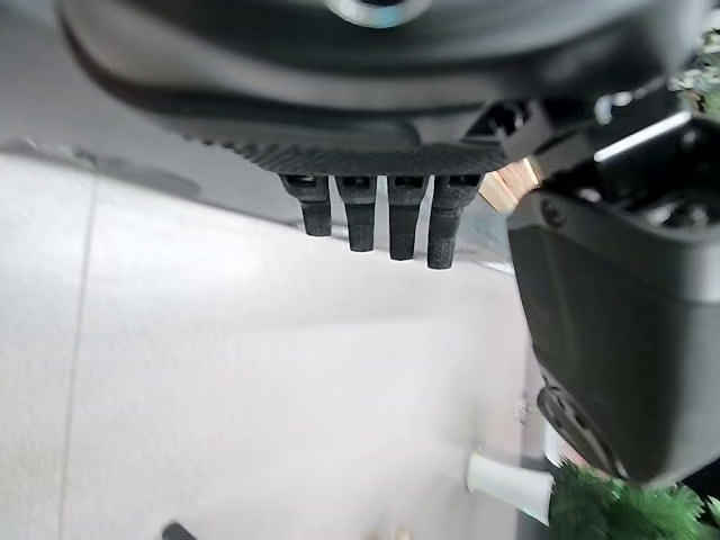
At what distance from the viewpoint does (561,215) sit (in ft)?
0.234

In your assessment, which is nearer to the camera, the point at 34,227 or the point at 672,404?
the point at 672,404

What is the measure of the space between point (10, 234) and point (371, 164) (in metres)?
0.648

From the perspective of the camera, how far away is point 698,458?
0.071 m

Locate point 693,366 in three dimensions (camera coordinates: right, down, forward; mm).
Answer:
(60, 16, 64)

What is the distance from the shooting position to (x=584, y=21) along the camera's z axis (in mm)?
44

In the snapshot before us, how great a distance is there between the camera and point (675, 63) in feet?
0.164

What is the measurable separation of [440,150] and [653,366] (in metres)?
0.061

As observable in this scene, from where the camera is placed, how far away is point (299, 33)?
4.6cm

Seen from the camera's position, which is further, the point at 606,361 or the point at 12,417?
the point at 12,417

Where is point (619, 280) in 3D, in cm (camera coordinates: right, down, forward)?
(4.7, 0.0, 6.6)

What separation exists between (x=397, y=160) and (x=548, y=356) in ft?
0.222

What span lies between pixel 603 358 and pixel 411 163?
2.46 inches

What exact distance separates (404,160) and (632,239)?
46mm

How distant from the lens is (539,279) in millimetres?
84

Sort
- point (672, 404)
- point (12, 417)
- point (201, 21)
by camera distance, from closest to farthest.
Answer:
point (201, 21) → point (672, 404) → point (12, 417)

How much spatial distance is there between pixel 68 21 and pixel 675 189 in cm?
9.8

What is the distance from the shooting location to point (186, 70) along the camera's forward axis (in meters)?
0.049

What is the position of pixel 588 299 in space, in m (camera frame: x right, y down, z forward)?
(0.046, 0.004, 0.073)

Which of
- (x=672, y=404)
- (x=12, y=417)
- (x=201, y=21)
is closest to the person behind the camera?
(x=201, y=21)

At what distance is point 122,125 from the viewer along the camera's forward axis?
325 millimetres

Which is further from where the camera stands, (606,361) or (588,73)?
(606,361)

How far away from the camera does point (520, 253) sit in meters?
0.087
